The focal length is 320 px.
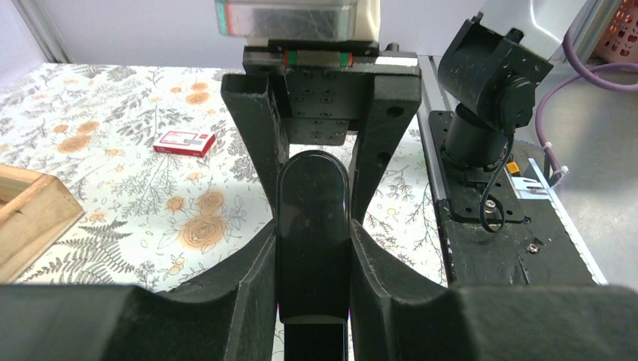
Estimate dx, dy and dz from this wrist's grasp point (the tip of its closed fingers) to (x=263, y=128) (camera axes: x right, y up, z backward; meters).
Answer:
(-0.025, 0.045, -0.006)

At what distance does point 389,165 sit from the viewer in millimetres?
394

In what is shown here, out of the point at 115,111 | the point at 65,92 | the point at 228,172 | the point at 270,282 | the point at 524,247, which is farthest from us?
the point at 65,92

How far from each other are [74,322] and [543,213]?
1.280 ft

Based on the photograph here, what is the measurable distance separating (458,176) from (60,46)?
2.648ft

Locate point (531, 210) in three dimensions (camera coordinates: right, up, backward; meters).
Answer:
(0.218, -0.028, -0.332)

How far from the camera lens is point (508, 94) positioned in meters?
0.28

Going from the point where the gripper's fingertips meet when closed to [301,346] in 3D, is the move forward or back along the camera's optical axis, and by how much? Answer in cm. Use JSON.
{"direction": "back", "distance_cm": 3.0}

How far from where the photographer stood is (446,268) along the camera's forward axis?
0.29m

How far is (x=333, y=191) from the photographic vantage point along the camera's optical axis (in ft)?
0.39

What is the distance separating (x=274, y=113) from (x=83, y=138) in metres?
0.42

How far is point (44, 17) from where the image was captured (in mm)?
628

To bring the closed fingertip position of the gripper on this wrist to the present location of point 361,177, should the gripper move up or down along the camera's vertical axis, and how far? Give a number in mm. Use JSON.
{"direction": "up", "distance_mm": 22}

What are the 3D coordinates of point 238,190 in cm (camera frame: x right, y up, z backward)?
(-9.4, -0.8, -36.7)

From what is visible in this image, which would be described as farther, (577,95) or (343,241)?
(577,95)

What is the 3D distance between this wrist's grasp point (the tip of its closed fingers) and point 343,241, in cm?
3.5

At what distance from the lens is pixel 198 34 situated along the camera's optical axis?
629 millimetres

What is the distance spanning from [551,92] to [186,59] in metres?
0.66

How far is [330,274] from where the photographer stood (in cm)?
11.6

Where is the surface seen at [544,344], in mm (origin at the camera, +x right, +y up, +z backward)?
(21, -15, -30)

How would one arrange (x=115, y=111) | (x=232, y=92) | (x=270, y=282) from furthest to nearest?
1. (x=115, y=111)
2. (x=232, y=92)
3. (x=270, y=282)

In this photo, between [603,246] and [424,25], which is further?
[424,25]

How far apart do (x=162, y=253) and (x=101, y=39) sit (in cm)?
57.8

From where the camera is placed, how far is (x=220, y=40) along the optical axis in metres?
0.63

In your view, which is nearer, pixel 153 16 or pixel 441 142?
pixel 441 142

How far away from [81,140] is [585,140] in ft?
2.23

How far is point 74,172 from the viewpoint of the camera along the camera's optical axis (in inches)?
15.47
